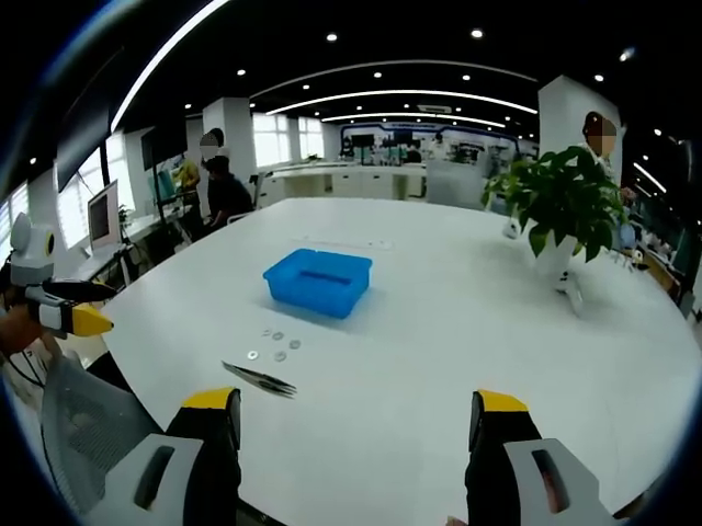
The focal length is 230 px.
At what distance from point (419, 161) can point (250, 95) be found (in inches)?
152.80

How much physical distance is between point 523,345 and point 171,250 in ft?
9.23

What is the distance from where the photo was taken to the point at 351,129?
5.06 m

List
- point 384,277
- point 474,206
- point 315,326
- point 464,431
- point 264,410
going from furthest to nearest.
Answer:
1. point 474,206
2. point 384,277
3. point 315,326
4. point 264,410
5. point 464,431

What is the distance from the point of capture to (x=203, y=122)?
9.407 feet

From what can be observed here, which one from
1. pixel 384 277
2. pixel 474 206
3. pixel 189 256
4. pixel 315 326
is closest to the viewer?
pixel 315 326

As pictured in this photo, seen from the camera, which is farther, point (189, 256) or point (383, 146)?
point (383, 146)

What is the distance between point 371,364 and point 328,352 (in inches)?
2.41

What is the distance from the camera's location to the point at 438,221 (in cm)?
78.1

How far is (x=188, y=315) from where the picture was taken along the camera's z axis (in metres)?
0.37

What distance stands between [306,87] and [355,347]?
4.85 m

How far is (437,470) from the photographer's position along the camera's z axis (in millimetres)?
158

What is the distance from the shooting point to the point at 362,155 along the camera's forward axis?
498.4 centimetres

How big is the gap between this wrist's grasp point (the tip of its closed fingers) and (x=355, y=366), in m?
0.16

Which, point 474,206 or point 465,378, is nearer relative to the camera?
point 465,378

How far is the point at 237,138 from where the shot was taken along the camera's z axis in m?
3.24

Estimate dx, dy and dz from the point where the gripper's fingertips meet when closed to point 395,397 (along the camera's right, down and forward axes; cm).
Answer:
(4.4, 7.1, 11.4)

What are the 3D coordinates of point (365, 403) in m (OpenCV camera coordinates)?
(0.013, 0.138, 0.235)

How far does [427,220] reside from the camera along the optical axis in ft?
2.58

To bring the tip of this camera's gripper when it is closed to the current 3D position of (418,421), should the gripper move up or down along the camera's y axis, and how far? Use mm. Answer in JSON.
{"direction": "down", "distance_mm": 89}

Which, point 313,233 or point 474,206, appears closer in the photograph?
point 313,233

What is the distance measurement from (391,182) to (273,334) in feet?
8.51

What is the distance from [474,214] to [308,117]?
6.10 meters

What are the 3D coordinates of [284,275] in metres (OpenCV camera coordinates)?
(-0.135, -0.011, 0.441)

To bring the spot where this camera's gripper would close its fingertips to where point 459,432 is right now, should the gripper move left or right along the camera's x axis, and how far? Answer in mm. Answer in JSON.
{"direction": "right", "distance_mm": 108}

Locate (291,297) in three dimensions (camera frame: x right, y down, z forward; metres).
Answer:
(-0.108, 0.028, 0.389)

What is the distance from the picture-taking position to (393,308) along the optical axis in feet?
1.25
